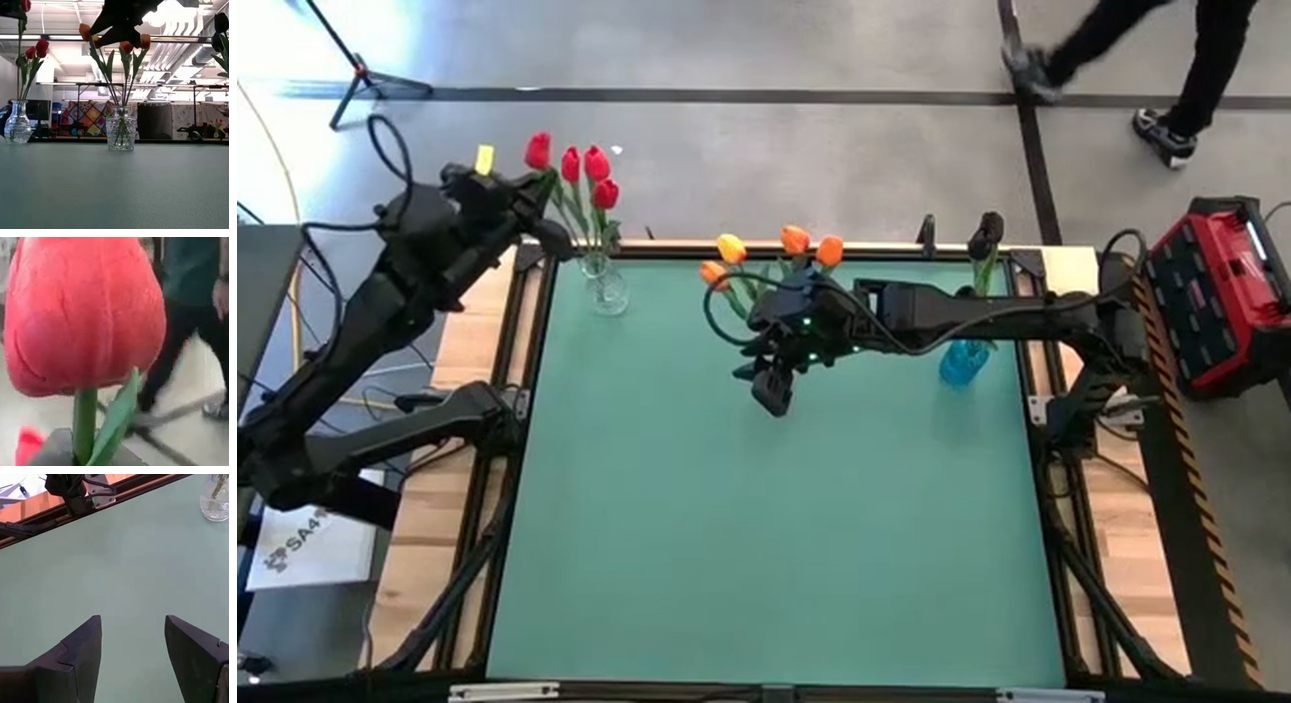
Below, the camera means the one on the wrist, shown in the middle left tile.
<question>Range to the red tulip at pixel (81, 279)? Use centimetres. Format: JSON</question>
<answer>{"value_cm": 7.9}</answer>
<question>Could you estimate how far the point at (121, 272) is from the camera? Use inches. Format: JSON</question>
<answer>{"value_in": 3.2}</answer>
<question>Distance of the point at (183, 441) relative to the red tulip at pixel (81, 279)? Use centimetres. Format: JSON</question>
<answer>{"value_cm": 231.9}</answer>
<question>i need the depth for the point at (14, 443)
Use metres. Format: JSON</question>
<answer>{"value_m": 2.269}</answer>
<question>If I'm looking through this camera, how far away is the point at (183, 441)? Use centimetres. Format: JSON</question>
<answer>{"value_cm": 231.3}</answer>
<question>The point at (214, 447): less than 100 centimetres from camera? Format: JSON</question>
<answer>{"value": false}</answer>
